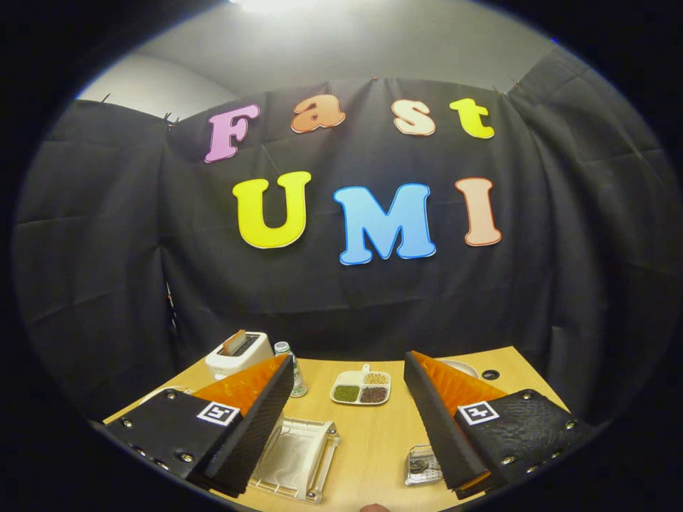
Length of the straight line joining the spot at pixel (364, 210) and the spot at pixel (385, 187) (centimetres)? 12cm
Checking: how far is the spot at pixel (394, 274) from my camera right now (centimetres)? 80cm
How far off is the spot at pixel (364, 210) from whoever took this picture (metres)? 0.79m
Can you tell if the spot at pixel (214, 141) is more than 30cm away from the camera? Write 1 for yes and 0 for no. 1
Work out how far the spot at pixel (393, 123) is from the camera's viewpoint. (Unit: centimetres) 75cm
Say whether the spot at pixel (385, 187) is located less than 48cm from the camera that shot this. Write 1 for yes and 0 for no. 0
